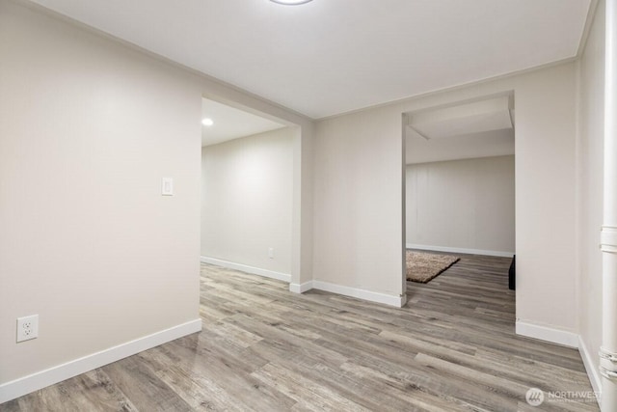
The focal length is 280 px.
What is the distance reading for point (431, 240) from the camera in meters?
7.28

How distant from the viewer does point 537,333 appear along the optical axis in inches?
90.0

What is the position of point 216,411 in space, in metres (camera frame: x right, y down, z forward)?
(-0.48, 1.06, 1.46)

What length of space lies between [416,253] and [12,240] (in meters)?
6.58

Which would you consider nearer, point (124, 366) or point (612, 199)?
point (612, 199)

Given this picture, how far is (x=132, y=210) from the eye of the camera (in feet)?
6.64

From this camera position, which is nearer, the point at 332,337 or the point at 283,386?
the point at 283,386

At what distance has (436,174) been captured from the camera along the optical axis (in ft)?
23.8

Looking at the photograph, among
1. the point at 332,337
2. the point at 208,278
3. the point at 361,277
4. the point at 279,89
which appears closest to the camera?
the point at 332,337

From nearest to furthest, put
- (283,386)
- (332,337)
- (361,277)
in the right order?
1. (283,386)
2. (332,337)
3. (361,277)

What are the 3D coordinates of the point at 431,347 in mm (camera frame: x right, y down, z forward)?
(936, 1079, 2156)

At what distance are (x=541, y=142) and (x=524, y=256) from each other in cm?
94

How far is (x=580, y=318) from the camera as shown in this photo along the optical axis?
2062mm

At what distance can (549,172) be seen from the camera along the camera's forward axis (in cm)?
227

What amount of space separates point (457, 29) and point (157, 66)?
214 cm

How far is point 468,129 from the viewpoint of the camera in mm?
3668

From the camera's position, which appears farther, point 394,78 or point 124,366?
point 394,78

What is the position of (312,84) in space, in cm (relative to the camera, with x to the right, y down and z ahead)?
(4, -114, 265)

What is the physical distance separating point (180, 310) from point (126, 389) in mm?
706

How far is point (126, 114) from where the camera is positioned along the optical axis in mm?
2000

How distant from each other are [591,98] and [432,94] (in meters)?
1.28

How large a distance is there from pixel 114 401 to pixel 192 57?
229cm

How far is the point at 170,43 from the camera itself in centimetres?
199
